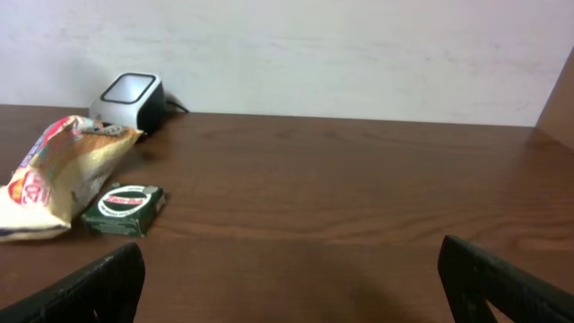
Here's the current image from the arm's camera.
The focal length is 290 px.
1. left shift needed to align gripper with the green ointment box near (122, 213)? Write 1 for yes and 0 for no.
1
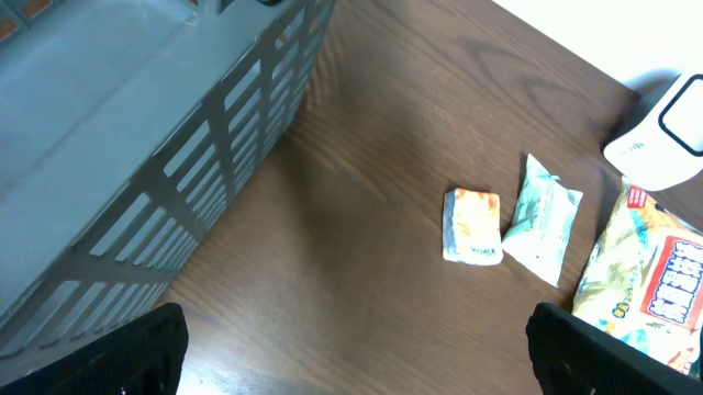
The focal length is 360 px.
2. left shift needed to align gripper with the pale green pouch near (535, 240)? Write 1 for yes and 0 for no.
0
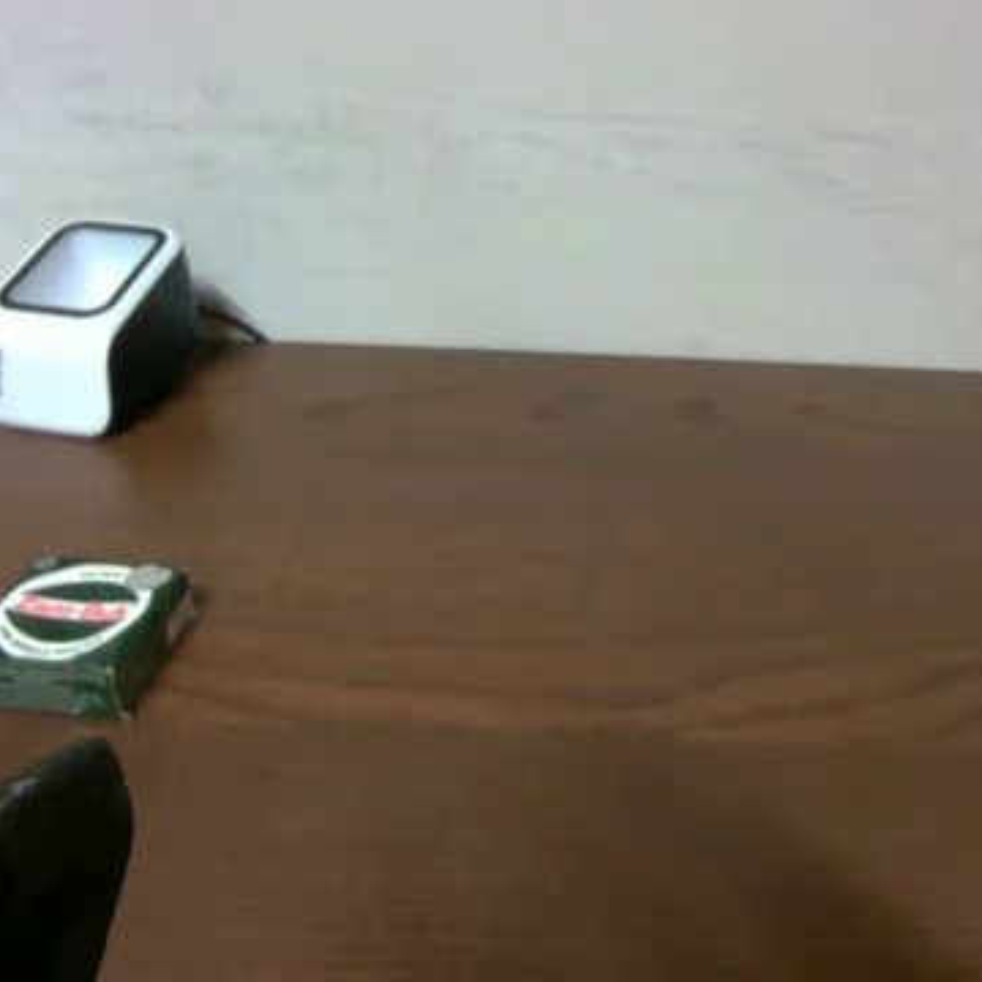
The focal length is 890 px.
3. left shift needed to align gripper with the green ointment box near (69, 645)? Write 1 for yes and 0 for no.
1
